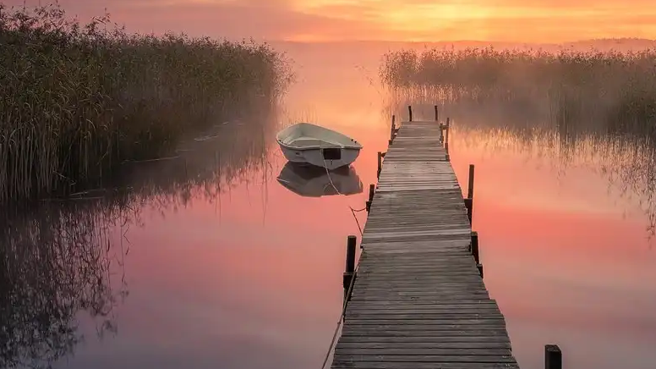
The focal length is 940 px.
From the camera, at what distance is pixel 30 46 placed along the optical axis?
60.3ft

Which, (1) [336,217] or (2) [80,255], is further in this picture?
(1) [336,217]

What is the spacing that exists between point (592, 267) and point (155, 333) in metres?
6.10

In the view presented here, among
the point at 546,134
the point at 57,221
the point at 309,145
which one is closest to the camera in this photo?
the point at 57,221

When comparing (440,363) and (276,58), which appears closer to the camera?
(440,363)

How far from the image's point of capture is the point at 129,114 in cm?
2368

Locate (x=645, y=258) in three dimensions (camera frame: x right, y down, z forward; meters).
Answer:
(4.57, 1.06, 13.18)

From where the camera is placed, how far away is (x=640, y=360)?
360 inches

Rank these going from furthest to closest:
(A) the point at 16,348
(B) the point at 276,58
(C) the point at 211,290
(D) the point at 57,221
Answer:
1. (B) the point at 276,58
2. (D) the point at 57,221
3. (C) the point at 211,290
4. (A) the point at 16,348

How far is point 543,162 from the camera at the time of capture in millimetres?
22743

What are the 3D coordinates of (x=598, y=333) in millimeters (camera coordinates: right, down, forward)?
(2968, 1639, 10102)

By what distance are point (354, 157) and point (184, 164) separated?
4097 mm

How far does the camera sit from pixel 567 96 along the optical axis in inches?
1205

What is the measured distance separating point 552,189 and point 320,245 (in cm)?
614

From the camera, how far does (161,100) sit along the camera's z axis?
85.0 ft

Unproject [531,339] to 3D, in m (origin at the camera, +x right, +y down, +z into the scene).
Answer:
(2.20, 1.68, 10.01)

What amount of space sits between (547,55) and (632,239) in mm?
26781

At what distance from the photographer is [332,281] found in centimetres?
1307

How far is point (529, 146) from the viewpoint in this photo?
25.5 metres

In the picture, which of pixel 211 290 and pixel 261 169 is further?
pixel 261 169

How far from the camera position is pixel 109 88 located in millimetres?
21887

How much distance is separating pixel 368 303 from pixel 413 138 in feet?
47.8

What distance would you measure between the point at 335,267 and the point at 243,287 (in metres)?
1.58
